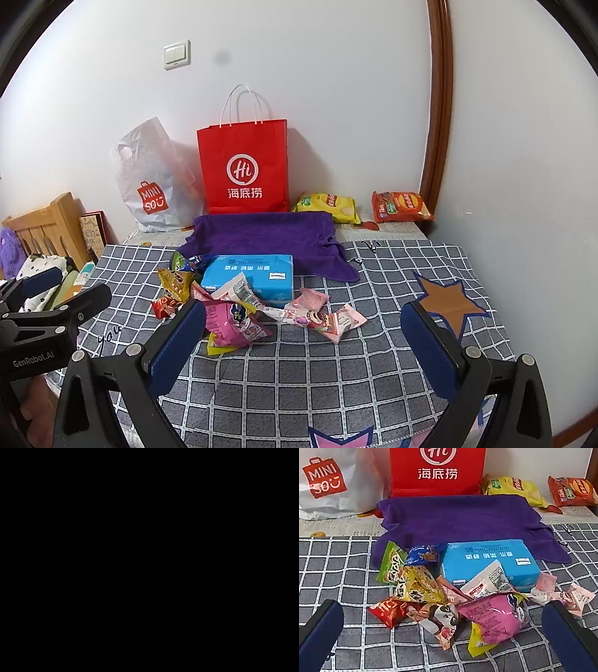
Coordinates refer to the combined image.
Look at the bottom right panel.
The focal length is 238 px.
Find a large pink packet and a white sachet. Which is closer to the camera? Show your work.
Large pink packet: pixel (492, 615), depth ≈ 27.4 cm
White sachet: pixel (486, 581), depth ≈ 33.3 cm
Compare the depths: 27.4 < 33.3
Closer to the camera: large pink packet
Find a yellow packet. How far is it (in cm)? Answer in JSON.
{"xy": [420, 584], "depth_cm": 28.6}
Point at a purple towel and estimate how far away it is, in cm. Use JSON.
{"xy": [467, 521], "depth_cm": 55.4}
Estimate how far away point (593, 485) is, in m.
0.745
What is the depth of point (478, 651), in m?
0.286
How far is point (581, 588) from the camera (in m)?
0.378
